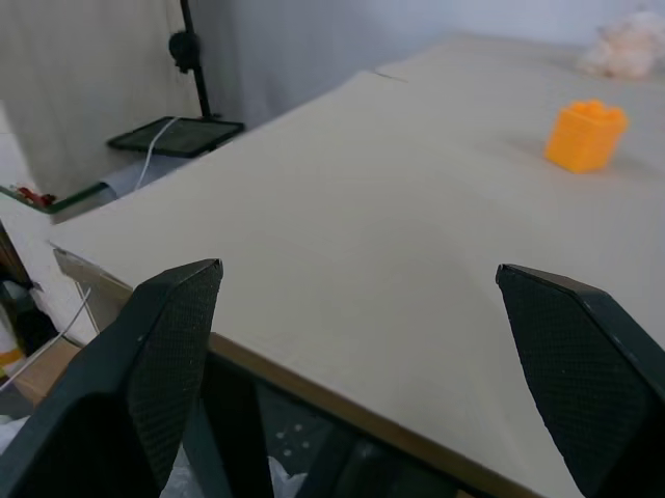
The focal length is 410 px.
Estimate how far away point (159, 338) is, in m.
0.066
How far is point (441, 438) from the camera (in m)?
0.150
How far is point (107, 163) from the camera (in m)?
0.830
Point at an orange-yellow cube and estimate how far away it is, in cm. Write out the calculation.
Location: (586, 135)
Edges: (572, 171), (600, 101)
Span in the image = sqrt((600 - 572)^2 + (171 - 101)^2) = 75 px
Physical span: about 5.9 cm
Distance = focal length * physical span / span in the image = 410 * 5.9 / 75 = 32.3 cm
